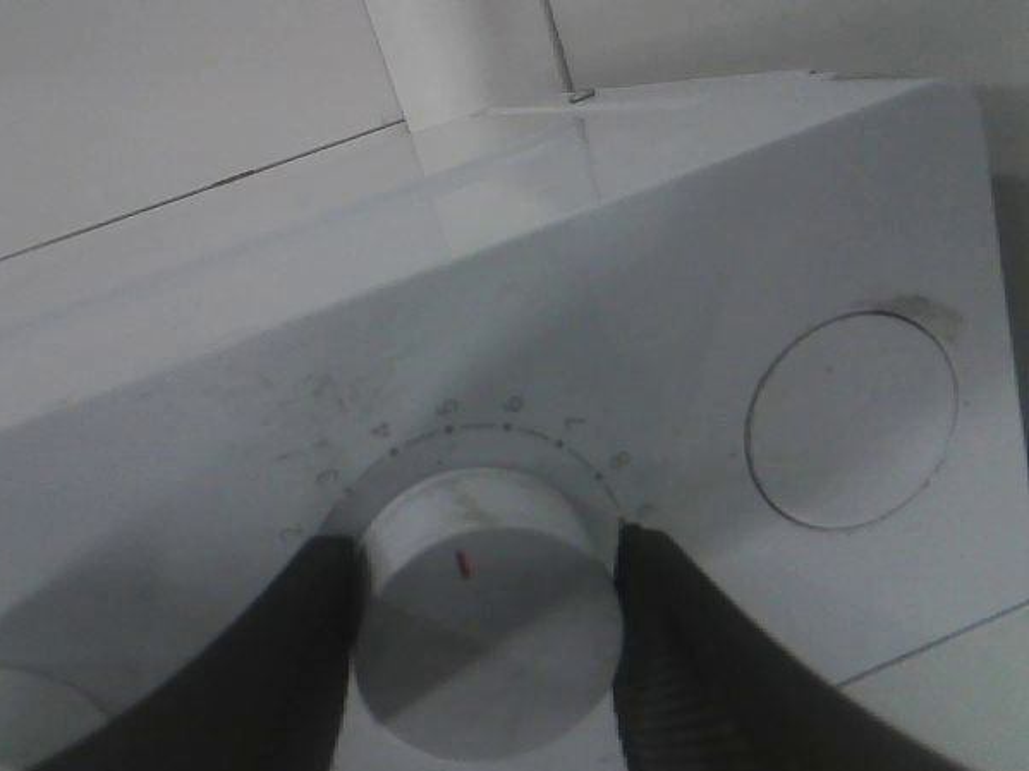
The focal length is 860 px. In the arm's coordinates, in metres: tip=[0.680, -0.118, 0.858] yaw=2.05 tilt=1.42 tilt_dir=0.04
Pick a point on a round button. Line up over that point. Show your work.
Round button: at (851, 419)
Going straight down, the gripper lands at: (480, 600)
Error right in the picture ≈ -0.005 m, after correcting for the viewing angle (in raw pixels, the point is right of the landing spot)
Error up in the picture ≈ -0.011 m, after correcting for the viewing angle (in raw pixels, the point is above the landing spot)
Picture right, in the arm's axes = (cos(yaw), sin(yaw)) = (cos(2.05), sin(2.05)) = (-0.461, 0.887)
Picture up, in the arm's axes = (-sin(yaw), cos(yaw)) = (-0.887, -0.461)
Move = error right × picture right + error up × picture up = -0.005 × (-0.461, 0.887) + (-0.011) × (-0.887, -0.461) = (0.012, 0.001) m
Goal = tip + move = (0.680, -0.118) + (0.012, 0.001) = (0.692, -0.117) m
Length of the move = √(0.012² + 0.001²) = 0.012 m
Already lined up (within 0.02 m)? 0.012 < 0.02, so yes
